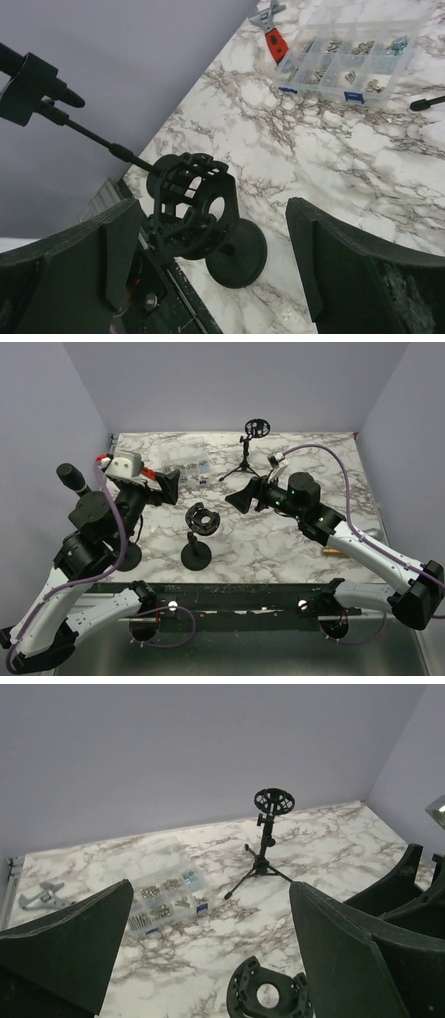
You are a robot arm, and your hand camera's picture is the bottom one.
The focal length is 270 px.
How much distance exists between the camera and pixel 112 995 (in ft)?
1.647

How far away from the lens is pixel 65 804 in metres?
0.677

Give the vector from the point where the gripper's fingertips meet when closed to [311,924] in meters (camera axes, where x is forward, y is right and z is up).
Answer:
(-0.035, 0.043, -0.011)

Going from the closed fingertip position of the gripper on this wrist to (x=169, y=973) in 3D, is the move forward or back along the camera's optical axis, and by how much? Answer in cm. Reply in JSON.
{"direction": "forward", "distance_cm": 38.8}

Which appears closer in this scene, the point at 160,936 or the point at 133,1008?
the point at 133,1008

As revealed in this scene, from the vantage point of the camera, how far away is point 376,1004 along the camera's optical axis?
0.069 metres

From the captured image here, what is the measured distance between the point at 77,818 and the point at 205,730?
1.326 ft

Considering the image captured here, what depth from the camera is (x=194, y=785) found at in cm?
75.4

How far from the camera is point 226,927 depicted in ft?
2.021

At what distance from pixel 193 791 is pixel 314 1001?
709 millimetres

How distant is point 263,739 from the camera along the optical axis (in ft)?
2.361

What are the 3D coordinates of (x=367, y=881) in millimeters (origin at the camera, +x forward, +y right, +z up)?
(736, 389, -75)

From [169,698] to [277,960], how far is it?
23.78 inches

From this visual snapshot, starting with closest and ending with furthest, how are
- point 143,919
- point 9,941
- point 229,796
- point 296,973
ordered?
1. point 9,941
2. point 296,973
3. point 143,919
4. point 229,796

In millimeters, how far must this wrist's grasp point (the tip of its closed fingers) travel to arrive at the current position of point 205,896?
525

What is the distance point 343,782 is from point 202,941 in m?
0.713

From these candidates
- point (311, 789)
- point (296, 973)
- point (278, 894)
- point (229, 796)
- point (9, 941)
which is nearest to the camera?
point (9, 941)

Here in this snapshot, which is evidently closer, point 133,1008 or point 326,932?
point 326,932

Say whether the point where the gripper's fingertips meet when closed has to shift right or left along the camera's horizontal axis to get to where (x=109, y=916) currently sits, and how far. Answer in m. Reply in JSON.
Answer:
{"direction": "left", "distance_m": 0.044}

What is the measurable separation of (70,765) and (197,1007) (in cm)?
58.2

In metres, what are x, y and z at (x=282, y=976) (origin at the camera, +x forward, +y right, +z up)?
(0.374, 0.081, -0.169)

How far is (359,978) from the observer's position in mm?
74

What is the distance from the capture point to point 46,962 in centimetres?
7.7

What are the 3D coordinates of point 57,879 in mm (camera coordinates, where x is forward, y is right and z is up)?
(675, -416, -64)

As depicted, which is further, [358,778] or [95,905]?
[358,778]

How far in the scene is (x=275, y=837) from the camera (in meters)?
0.837

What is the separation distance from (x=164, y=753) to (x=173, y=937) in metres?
0.434
